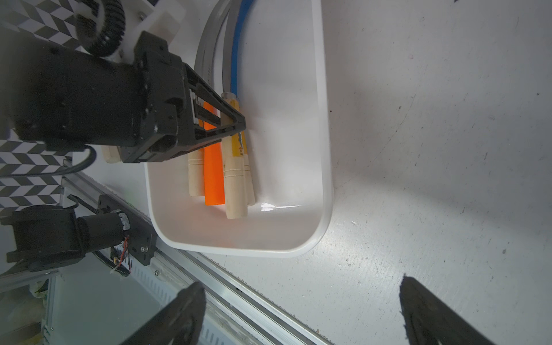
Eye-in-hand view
Q: What is the distance between the camera and pixel (455, 205)? Reply in plain English.
A: That's 17.5 cm.
Q: Depth-wise, pixel (81, 29) or pixel (440, 280): which comes first? Reply in plain English.
A: Pixel (81, 29) is in front.
Q: Find the distance between pixel (98, 59) and the camera. Reply in plain English.
A: 13.1 cm or so.
